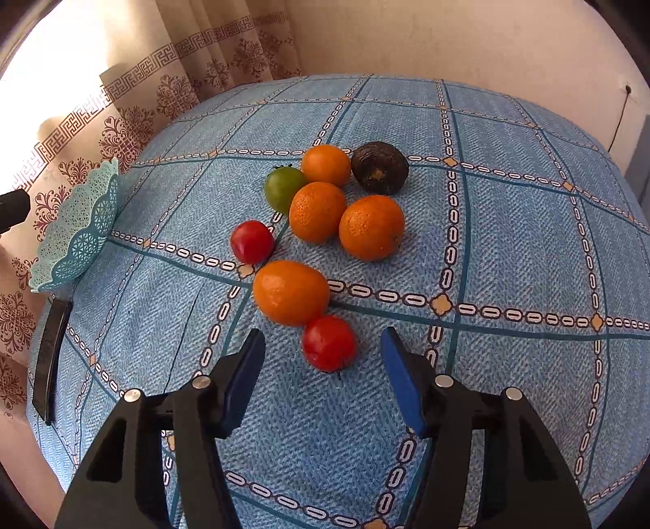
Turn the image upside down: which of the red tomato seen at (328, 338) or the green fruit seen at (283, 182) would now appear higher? the red tomato
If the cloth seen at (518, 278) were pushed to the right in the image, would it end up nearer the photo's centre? no
